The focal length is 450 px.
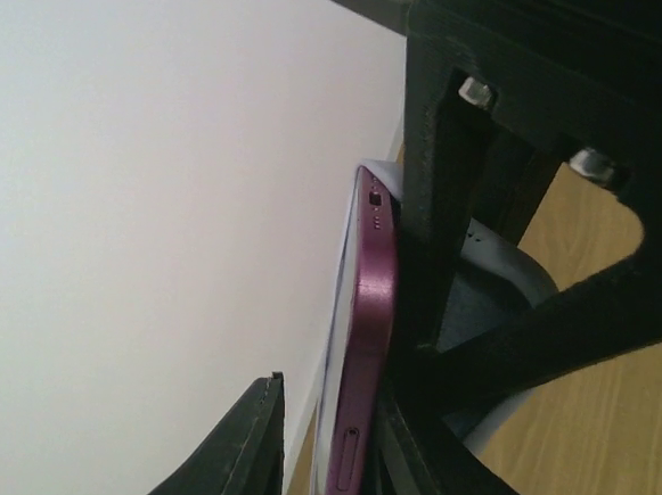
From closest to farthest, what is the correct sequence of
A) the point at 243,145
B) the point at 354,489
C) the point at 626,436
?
the point at 354,489
the point at 626,436
the point at 243,145

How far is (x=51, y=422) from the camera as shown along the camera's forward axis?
37.8 cm

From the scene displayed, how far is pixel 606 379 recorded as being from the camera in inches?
11.76

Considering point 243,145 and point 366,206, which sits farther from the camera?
point 243,145

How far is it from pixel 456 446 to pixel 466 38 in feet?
0.196

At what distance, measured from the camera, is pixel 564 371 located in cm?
6.6

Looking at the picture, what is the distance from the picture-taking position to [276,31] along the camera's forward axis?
1.639 feet

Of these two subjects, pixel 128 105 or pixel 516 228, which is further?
pixel 128 105

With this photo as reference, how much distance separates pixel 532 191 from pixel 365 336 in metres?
0.051

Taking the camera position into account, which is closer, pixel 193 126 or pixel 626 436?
pixel 626 436

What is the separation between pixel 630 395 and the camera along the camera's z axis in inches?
11.24

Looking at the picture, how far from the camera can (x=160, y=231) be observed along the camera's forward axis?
0.429 meters

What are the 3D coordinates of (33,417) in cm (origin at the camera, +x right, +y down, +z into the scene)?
(-25.0, 14.3, 37.0)

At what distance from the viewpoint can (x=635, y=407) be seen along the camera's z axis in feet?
0.922

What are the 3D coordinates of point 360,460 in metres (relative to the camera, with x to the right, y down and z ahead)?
(0.006, 0.045, 0.094)

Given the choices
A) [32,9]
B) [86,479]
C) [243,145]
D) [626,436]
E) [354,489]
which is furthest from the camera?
[243,145]

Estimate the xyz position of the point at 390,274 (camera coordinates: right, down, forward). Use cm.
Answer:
(1.1, 0.5, 8.5)

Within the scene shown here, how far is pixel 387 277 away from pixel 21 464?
0.426 meters

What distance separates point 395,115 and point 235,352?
378mm

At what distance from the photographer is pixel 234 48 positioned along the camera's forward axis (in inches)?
18.49

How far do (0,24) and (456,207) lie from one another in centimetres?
42.7

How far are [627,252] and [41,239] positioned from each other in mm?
459

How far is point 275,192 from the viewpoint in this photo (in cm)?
50.5
